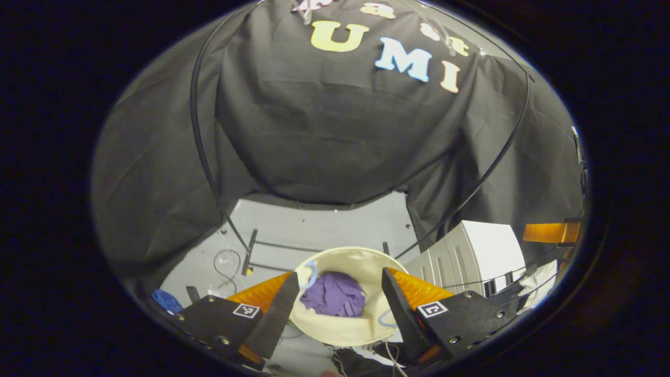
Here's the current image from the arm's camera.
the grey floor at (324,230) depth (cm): 109.7
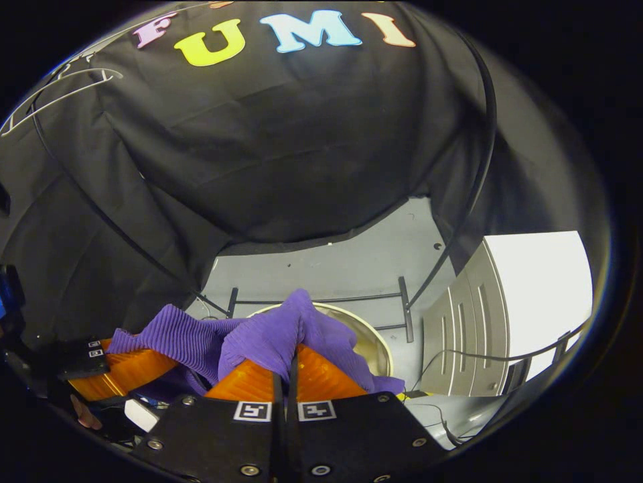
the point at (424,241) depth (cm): 107.4
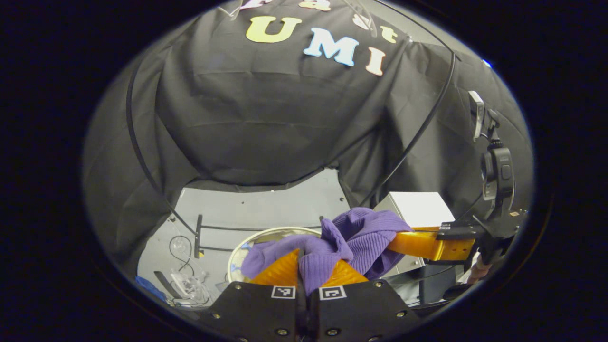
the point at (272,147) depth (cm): 99.1
